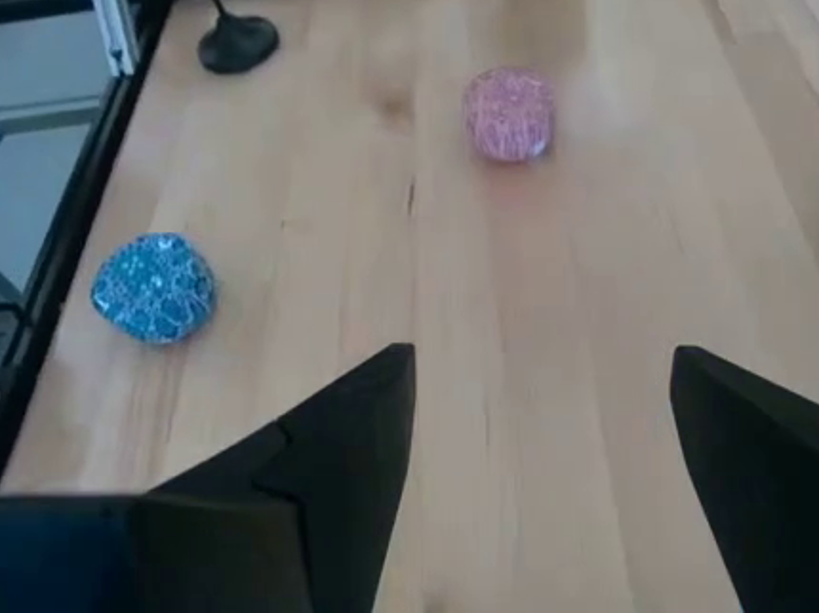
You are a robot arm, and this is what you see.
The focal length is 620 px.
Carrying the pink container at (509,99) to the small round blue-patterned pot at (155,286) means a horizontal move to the left in the frame.
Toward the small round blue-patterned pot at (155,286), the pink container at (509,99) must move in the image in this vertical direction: down.
